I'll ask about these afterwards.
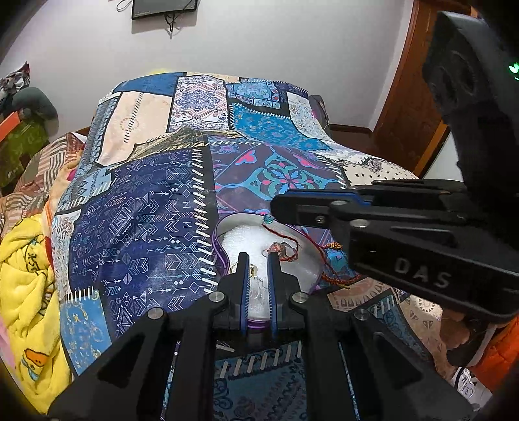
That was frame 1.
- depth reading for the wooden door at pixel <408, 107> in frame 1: 133.5cm
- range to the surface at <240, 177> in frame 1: 24.0cm
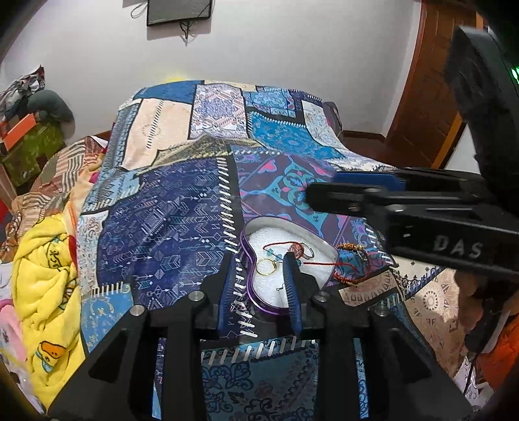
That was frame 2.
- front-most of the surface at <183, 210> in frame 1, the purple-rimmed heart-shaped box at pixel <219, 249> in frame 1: the purple-rimmed heart-shaped box at pixel <219, 249> in frame 1
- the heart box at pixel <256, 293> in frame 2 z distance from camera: 15.7cm
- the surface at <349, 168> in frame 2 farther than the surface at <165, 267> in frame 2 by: 17.9cm
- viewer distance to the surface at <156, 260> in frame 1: 16.2cm
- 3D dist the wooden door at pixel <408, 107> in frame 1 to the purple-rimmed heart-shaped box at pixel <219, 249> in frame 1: 213.2cm
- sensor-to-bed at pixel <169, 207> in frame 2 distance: 21.9cm
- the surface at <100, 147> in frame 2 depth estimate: 62.4cm
